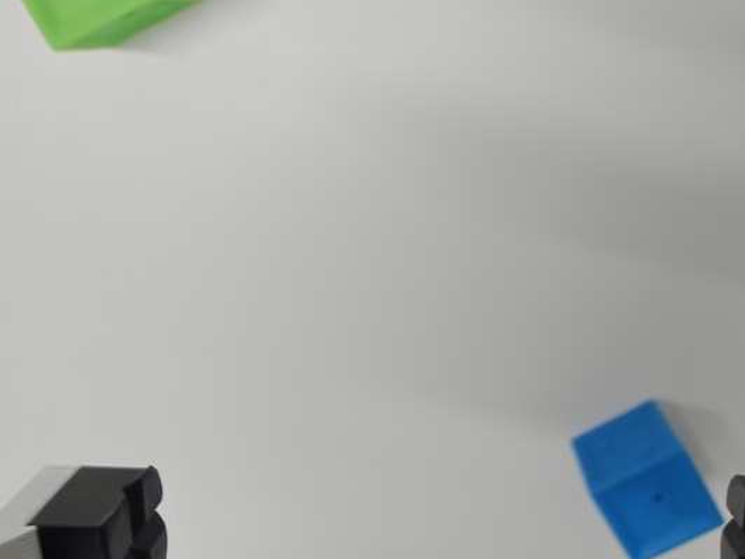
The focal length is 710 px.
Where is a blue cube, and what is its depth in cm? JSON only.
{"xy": [651, 496], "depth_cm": 36.5}
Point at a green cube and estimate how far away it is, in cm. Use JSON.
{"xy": [86, 6], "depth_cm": 28.9}
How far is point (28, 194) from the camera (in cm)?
35.6
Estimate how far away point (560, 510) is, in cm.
42.5
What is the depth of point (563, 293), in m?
0.380
